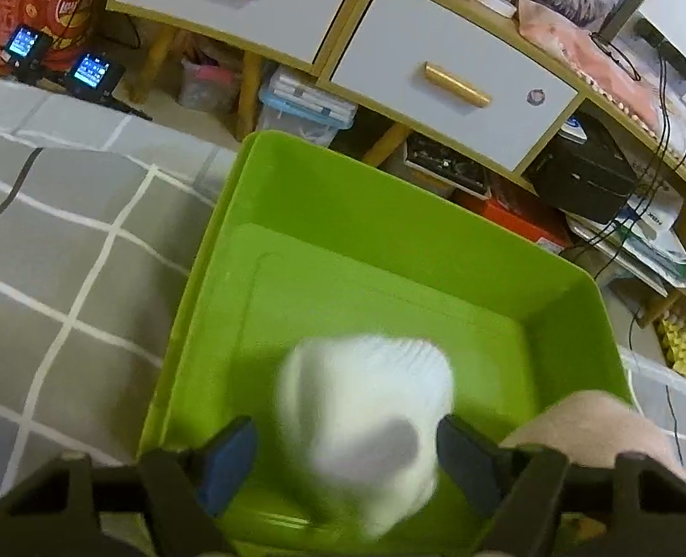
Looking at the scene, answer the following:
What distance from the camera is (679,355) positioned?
109.2 centimetres

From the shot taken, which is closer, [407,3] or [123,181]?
[123,181]

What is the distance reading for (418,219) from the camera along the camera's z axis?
280 millimetres

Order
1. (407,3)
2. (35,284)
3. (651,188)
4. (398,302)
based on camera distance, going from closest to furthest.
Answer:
(35,284), (398,302), (407,3), (651,188)

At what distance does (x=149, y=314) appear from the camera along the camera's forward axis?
0.706 ft

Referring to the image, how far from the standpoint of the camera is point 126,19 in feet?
2.795

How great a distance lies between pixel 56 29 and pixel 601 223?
1.135 m

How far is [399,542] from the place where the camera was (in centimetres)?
19.5

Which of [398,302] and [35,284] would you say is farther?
[398,302]

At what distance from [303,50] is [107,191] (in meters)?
0.549

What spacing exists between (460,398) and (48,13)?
0.944m

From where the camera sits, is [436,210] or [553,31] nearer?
[436,210]

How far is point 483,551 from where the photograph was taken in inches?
2.32

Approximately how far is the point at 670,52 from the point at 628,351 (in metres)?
0.824

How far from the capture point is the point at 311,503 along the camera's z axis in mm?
189

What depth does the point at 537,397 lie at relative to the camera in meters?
0.300

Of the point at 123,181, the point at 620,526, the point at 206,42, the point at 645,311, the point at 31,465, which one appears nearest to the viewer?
the point at 620,526

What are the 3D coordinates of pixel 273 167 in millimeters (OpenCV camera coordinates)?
(-39, -63, 258)

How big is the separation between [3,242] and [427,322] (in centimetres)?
25.5

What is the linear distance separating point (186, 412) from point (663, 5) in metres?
1.147

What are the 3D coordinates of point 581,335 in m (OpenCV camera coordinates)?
(0.163, 0.037, 0.292)

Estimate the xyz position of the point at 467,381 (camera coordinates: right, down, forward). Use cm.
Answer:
(7.8, 6.4, 28.1)

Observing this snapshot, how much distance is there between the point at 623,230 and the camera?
33.11 inches
